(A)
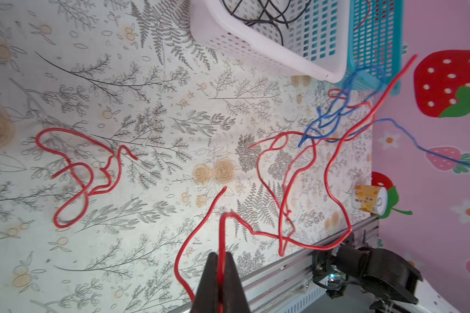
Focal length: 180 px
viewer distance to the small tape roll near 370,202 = 51 cm
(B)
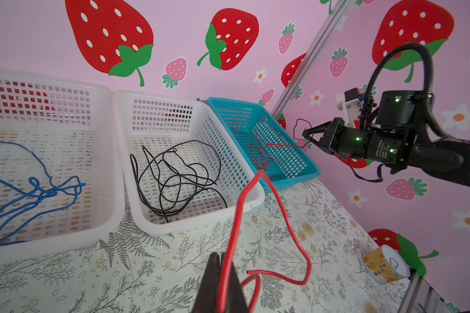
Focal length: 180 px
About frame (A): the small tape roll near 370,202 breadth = 9 cm
